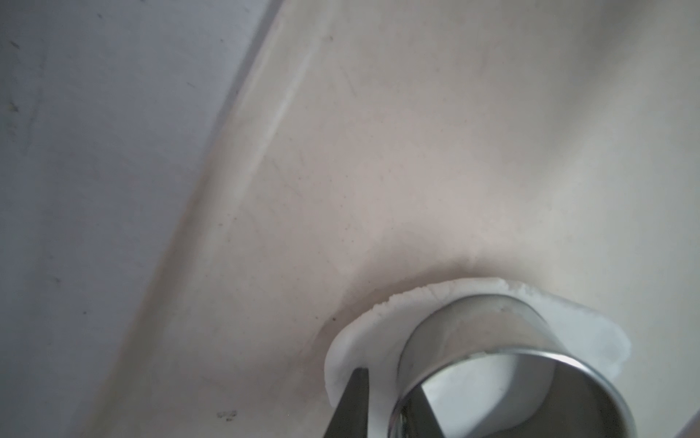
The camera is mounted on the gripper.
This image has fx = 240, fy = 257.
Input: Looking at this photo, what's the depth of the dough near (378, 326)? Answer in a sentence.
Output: The dough near (378, 326) appears at a camera distance of 0.093 m.
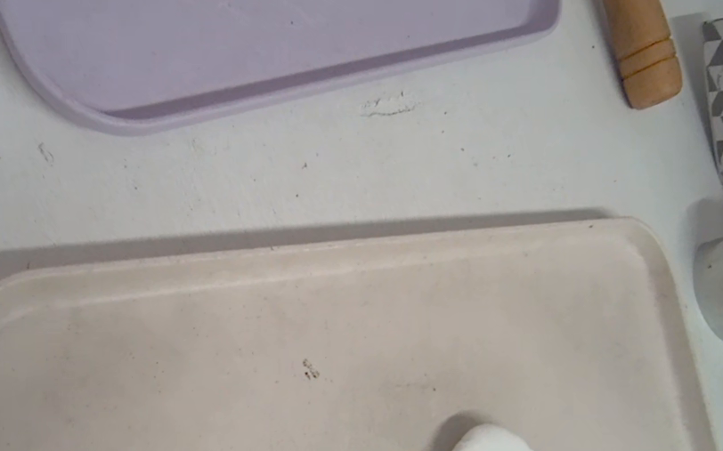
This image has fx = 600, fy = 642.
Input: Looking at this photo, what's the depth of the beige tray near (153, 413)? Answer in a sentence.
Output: The beige tray near (153, 413) appears at a camera distance of 0.182 m.
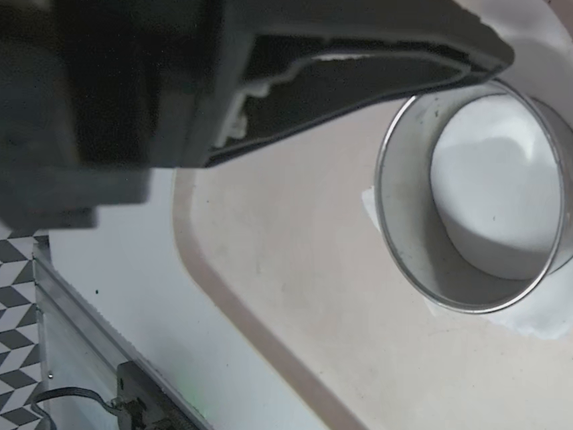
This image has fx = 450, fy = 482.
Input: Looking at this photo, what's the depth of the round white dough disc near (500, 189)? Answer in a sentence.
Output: The round white dough disc near (500, 189) appears at a camera distance of 0.145 m.
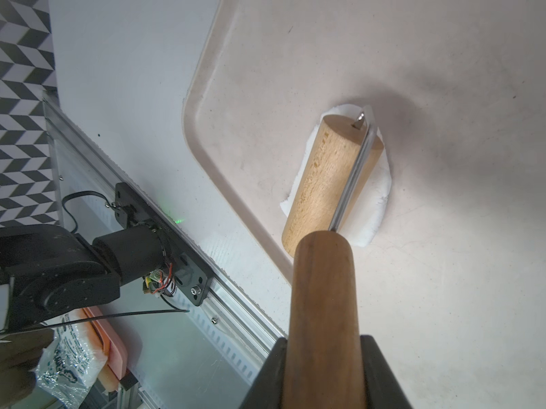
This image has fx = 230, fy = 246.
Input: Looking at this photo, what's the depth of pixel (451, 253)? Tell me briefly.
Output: Pixel (451, 253) appears at a camera distance of 0.146 m.
